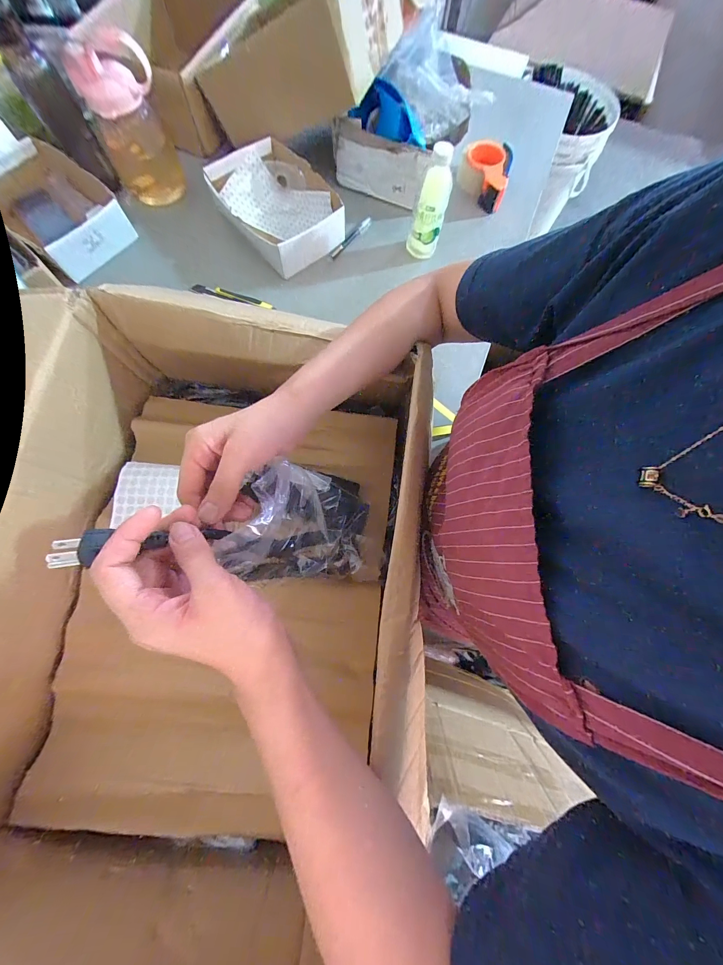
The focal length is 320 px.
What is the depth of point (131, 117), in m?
0.520
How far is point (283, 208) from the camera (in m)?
0.602
